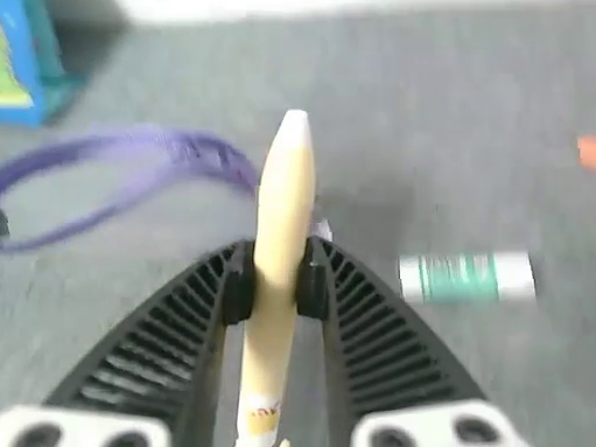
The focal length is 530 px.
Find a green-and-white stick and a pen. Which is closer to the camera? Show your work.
Green-and-white stick: at (465, 278), depth ~ 35.0 cm
Pen: at (280, 225), depth ~ 11.8 cm
Comparison: 11.8 < 35.0
Closer to the camera: pen
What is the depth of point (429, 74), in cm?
45.6
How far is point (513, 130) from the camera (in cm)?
39.8
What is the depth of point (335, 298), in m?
0.111
